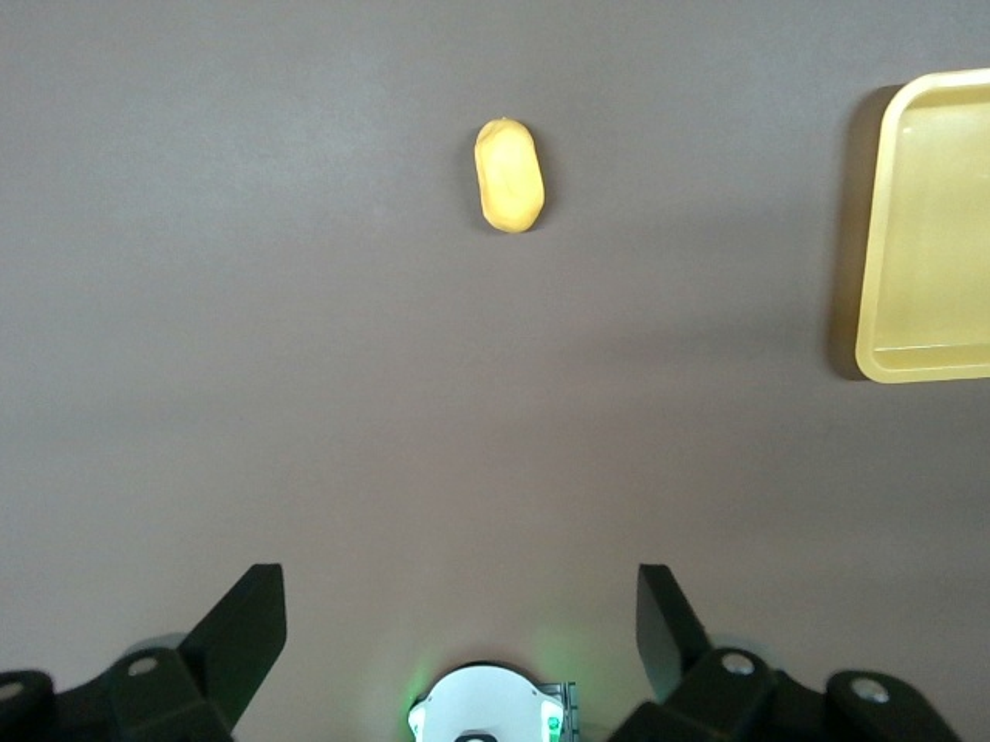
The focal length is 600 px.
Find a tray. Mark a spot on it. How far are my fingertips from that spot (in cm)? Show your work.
Where the fingertips would meet: at (462, 604), depth ~ 16.4 cm
Tray: at (925, 277), depth ~ 54.3 cm
Ahead = object depth - fingertip depth = 54.3 - 16.4 = 37.9 cm
Right of the fingertips ~ 40.0 cm
Down from the fingertips ~ -15.4 cm
Straight-line distance = sqrt(ahead**2 + right**2 + down**2) = sqrt(37.9**2 + 40.0**2 + (-15.4)**2) = 57.2 cm
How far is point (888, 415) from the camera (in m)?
0.586
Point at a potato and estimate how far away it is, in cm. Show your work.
Position in the image: (511, 181)
Edge pixels: (502, 120), (517, 233)
Apparent size = sqrt((517 - 502)**2 + (233 - 120)**2) = 114 px
True size ~ 9.1 cm
Distance = focal length * true size / apparent size = 600 * 9.1 / 114 = 47.9 cm
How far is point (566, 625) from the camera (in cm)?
68.2
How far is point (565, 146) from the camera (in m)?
0.525
